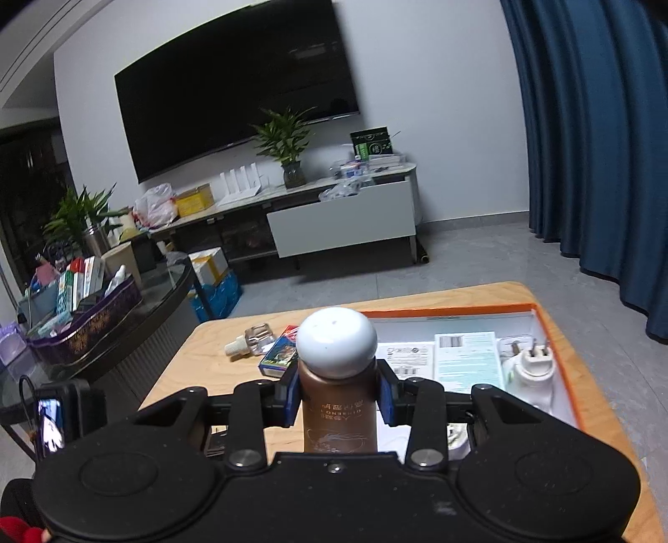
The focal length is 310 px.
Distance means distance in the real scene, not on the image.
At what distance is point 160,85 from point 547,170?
211.2cm

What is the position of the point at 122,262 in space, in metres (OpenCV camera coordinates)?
(-0.512, -0.073, 0.607)

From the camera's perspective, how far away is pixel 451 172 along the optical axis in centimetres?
150.4

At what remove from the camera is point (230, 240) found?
4.792 feet

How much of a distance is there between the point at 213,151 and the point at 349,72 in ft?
2.720

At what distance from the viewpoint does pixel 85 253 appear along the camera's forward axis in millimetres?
646

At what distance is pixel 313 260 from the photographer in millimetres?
1680

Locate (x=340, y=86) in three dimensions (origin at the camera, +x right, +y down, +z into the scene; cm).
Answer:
(1.0, -101.7, 128.8)

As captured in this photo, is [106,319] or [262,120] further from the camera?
[262,120]

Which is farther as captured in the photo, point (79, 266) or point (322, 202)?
point (322, 202)

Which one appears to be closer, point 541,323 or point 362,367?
point 362,367

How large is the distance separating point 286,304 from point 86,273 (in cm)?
87.4

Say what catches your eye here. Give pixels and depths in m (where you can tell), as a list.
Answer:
- dark glass round table (161,300)
- brown bottle (338,412): 0.110 m
- white round cap (336,341): 0.105 m

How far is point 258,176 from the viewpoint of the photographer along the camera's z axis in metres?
1.540

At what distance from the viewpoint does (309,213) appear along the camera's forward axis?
124.2 cm

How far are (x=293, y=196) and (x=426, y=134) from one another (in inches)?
30.40

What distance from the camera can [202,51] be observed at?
1.179 meters

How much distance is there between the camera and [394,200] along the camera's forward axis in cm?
119.3
